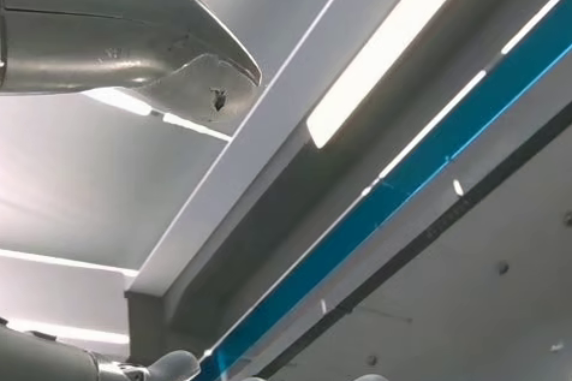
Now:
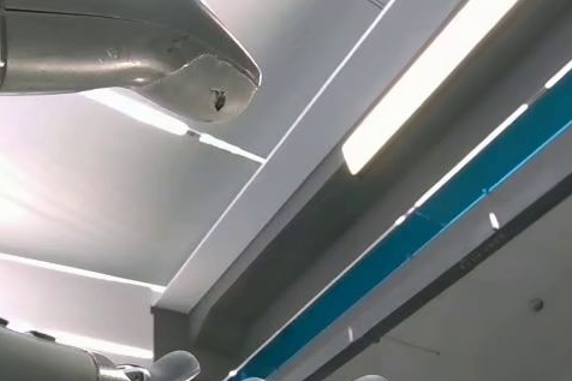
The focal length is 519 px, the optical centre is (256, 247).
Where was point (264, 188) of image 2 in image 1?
[232, 165]
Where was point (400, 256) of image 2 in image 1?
[368, 227]
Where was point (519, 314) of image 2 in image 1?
[485, 278]
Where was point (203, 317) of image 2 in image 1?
[177, 299]
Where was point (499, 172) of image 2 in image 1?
[460, 139]
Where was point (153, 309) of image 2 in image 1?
[126, 294]
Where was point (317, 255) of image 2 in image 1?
[288, 231]
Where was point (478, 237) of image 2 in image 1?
[443, 204]
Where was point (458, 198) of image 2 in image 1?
[422, 167]
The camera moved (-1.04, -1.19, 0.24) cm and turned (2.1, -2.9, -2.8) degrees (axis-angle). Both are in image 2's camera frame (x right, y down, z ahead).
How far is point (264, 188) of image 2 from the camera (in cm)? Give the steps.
Same point in image 1: (232, 165)
Lens distortion: small
Without the rotation = (232, 165) rotated by (-2.1, 2.9, 2.8) degrees = (262, 184)
Parallax in y = 184 - 188 = -4 px, too small to triangulate
Depth ≈ 218.7 cm
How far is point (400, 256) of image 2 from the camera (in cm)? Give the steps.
Same point in image 1: (368, 227)
Lens distortion: small
Without the rotation = (368, 227) rotated by (-2.1, 2.9, 2.8) degrees = (396, 252)
Parallax in x = 396 - 400 = -4 px, too small to triangulate
Depth ≈ 151.7 cm
